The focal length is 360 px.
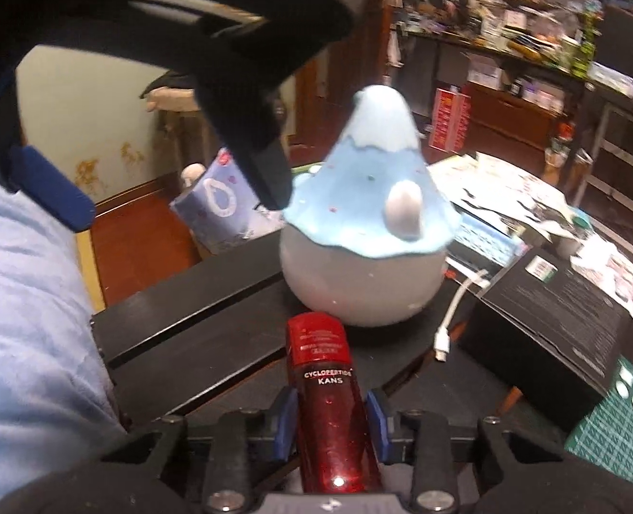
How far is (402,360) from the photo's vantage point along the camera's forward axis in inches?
8.18

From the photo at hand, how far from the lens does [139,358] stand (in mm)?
203

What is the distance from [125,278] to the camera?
1.02 meters

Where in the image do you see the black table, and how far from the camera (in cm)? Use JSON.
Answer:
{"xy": [200, 319], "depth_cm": 23.8}

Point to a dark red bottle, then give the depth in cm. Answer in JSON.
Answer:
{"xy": [329, 396], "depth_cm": 12.1}

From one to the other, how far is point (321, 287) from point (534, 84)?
1.82 metres

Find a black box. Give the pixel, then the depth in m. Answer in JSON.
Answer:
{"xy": [549, 319], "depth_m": 0.177}

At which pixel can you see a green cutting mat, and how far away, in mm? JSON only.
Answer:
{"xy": [626, 424], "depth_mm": 154}

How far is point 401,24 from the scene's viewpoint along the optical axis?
1.71 metres

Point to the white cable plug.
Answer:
(442, 345)

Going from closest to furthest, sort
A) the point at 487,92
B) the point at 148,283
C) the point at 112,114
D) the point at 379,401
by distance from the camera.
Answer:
the point at 379,401 < the point at 148,283 < the point at 112,114 < the point at 487,92

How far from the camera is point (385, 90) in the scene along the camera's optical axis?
18.0cm

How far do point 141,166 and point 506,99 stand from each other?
1743 mm

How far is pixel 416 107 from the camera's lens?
235.3 cm

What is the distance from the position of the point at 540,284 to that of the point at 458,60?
2.29 metres

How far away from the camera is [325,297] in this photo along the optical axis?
0.657ft

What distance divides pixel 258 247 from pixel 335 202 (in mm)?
131

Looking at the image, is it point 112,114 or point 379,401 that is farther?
point 112,114

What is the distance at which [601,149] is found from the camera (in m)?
1.29

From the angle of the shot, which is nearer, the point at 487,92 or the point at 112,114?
the point at 112,114

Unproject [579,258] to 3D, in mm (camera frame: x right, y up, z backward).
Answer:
(270, 10, -296)

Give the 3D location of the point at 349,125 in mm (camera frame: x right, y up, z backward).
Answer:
(17, 73, -187)
